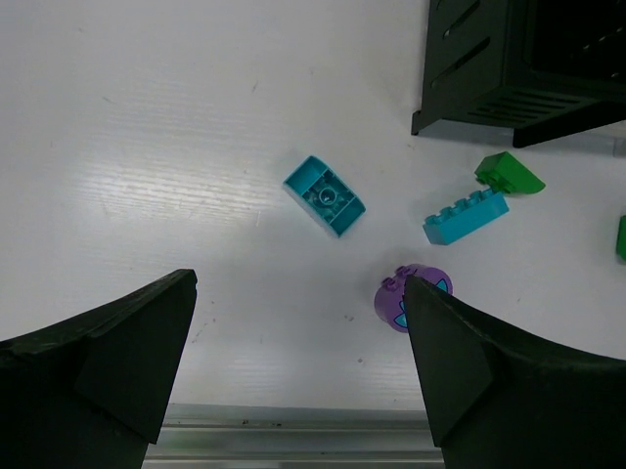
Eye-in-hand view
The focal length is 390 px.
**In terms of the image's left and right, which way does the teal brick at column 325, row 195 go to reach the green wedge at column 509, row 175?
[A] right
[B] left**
A

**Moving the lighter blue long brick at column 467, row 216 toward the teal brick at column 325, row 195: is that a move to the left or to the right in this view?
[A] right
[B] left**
B

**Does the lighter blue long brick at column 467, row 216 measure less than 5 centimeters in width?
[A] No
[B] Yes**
B

